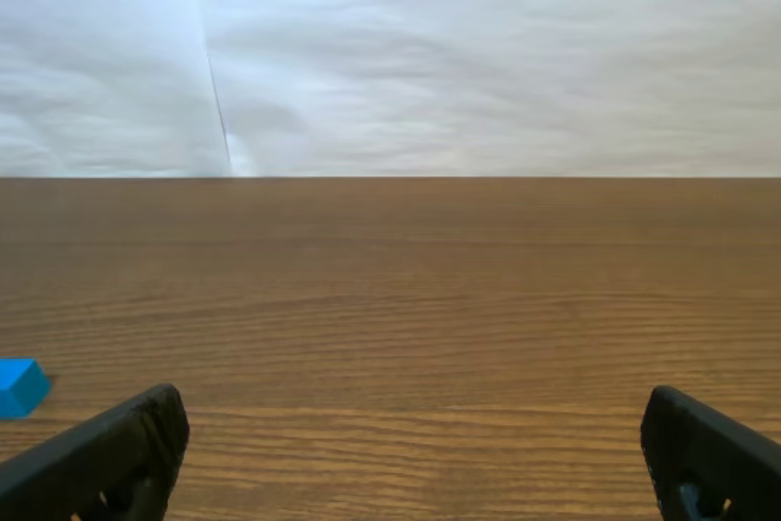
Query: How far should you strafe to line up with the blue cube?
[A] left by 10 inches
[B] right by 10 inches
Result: [A]
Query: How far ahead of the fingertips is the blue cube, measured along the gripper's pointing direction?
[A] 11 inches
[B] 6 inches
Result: [B]
